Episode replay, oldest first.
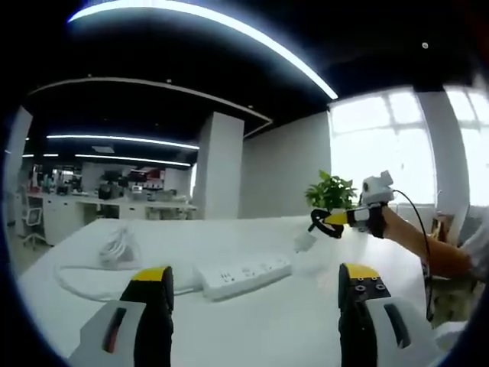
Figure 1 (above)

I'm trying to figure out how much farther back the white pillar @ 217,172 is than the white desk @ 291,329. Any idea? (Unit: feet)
9

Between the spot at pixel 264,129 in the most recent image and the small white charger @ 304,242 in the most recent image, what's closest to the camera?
small white charger @ 304,242 in the most recent image

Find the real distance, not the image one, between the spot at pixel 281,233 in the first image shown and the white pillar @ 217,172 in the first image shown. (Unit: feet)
8

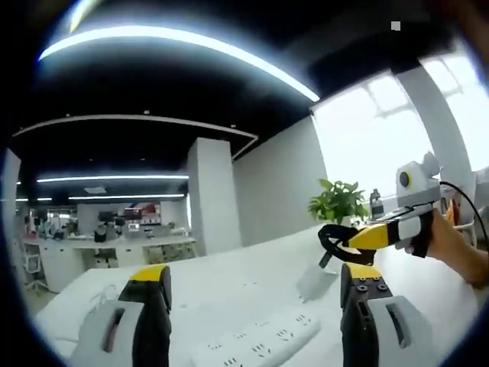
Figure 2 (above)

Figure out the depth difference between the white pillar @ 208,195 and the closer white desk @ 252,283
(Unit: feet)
8

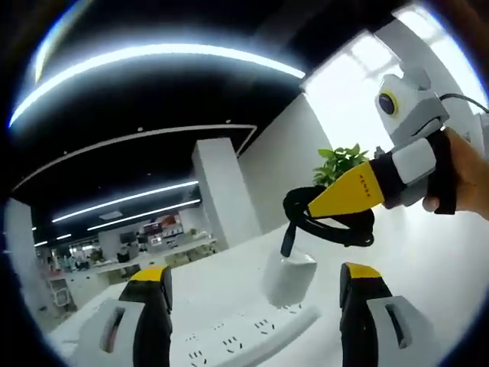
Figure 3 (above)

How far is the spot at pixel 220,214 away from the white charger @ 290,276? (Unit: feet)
9

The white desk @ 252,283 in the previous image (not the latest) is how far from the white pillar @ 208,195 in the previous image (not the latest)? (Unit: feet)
8

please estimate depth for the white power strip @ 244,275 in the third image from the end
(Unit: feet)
1

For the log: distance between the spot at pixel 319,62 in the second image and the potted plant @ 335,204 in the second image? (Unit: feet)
7

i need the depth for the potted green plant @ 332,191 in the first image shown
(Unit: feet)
3

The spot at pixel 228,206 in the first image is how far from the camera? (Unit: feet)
10

